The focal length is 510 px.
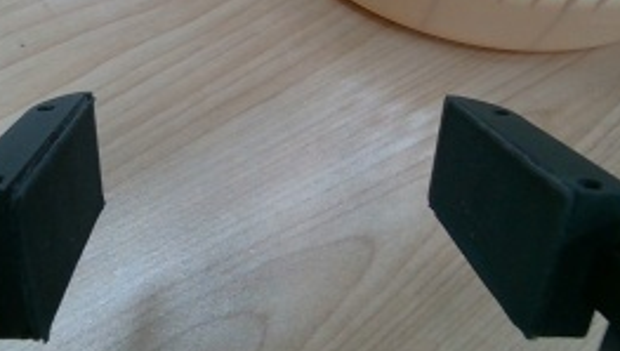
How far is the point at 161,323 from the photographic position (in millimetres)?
128

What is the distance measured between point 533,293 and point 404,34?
12.7 cm

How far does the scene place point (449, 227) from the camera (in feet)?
0.362

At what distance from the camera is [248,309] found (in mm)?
134

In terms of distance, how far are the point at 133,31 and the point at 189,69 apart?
0.090 ft

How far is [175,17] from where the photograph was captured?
181 millimetres

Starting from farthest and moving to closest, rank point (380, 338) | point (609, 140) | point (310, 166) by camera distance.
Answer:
point (609, 140)
point (310, 166)
point (380, 338)

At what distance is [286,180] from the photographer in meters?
0.154

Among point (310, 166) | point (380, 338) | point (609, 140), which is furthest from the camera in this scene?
point (609, 140)

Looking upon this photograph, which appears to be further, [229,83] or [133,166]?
[229,83]

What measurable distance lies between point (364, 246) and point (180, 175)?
5.7cm

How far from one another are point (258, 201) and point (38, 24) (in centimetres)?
10.5

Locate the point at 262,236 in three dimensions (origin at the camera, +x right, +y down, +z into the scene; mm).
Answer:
(-14, 17, 144)

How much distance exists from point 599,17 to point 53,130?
0.170m

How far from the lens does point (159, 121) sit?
158 mm

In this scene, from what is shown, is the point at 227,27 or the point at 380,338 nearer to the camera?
the point at 380,338

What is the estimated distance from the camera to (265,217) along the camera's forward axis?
147 millimetres

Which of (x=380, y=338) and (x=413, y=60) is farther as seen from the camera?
(x=413, y=60)

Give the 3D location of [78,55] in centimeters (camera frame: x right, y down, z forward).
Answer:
(-8.0, -4.2, 16.6)

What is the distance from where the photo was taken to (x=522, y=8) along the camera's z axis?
0.551 feet

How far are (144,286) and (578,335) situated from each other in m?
0.096

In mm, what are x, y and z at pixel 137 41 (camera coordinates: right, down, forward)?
(-61, -48, 173)

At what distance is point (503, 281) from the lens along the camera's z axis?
0.094 meters
